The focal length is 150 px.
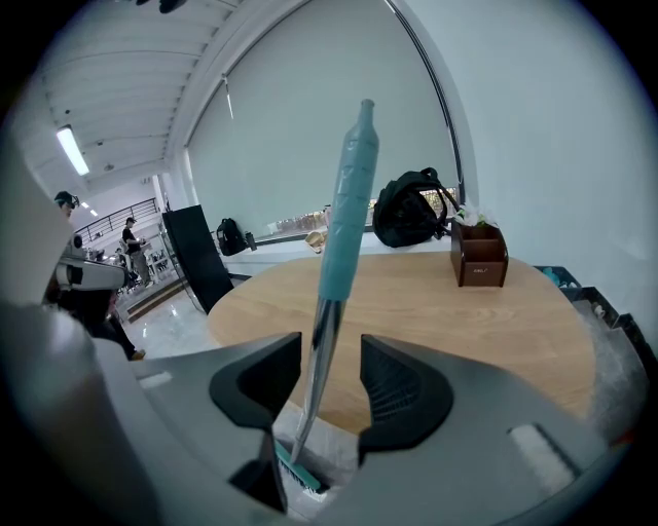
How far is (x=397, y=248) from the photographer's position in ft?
2.472

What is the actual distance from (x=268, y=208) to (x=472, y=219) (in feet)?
5.024

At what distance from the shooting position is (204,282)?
1238 mm

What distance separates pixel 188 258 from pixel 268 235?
878 millimetres

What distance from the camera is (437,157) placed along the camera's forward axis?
661mm

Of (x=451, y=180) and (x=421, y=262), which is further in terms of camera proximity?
(x=451, y=180)

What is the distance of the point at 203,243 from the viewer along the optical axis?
124.3 centimetres

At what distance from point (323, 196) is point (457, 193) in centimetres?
87.5

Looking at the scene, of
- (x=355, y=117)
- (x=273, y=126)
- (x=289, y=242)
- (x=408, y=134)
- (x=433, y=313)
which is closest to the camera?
(x=433, y=313)

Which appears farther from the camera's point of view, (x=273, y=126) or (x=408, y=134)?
(x=273, y=126)

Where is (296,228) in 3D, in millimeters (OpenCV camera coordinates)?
(-372, -345, 1604)

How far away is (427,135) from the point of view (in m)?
0.627

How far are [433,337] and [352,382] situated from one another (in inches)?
5.56

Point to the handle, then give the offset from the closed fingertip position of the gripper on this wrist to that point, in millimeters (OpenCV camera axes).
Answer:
(348, 204), offset (16, -84, -25)

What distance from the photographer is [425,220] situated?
0.638 m

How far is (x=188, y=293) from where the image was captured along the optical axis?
1317 millimetres

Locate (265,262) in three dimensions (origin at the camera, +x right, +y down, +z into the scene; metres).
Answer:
(-0.654, 0.014, 1.471)

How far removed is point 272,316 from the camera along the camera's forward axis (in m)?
0.364
